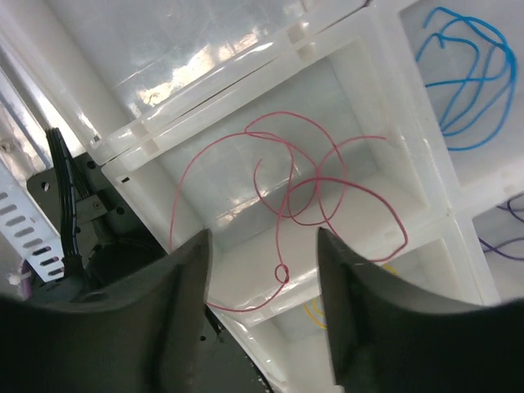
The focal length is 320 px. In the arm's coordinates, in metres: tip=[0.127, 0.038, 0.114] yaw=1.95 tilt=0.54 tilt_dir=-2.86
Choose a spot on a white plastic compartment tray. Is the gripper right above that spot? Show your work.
White plastic compartment tray: pixel (123, 67)
Where the gripper would land: (255, 176)
Offset right in the image ≈ -0.092 m
Offset up in the image ≈ 0.081 m
Image right, in the arm's axes = (cos(yaw), sin(yaw)) = (cos(1.95), sin(1.95)) = (-0.370, 0.929)
Image up, in the arm's axes = (-sin(yaw), cos(yaw)) = (-0.929, -0.370)
Move = offset right × image right + offset up × image up = -0.092 × (-0.370, 0.929) + 0.081 × (-0.929, -0.370) = (-0.041, -0.115) m
Goal = tip + move = (0.127, 0.038) + (-0.041, -0.115) = (0.086, -0.077) m
Distance to move = √((-0.041)² + (-0.115)²) = 0.122 m
Lined up (within 0.02 m)? 0.122 ≥ 0.02, so no
